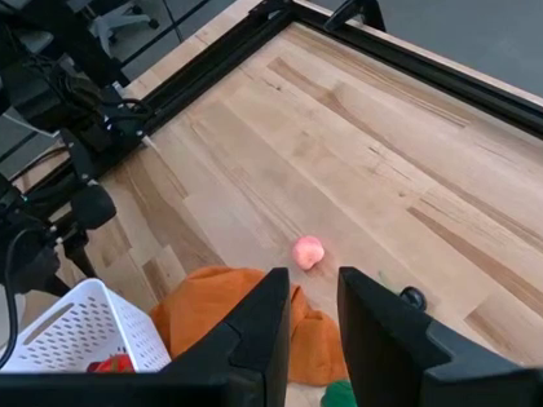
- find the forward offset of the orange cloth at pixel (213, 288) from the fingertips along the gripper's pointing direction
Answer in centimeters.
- approximately 26.4 cm
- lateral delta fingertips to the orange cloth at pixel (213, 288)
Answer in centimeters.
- 7.4 cm left
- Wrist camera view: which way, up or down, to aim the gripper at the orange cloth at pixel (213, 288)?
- down
